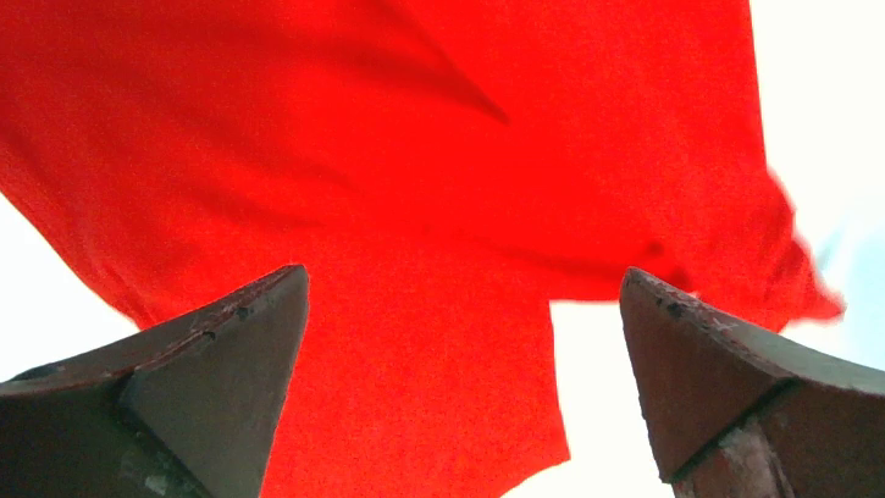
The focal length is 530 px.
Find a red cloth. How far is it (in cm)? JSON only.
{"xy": [435, 133], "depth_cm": 23.7}
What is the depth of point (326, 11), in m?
0.206
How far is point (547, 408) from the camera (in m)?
0.309
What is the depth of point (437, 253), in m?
0.255
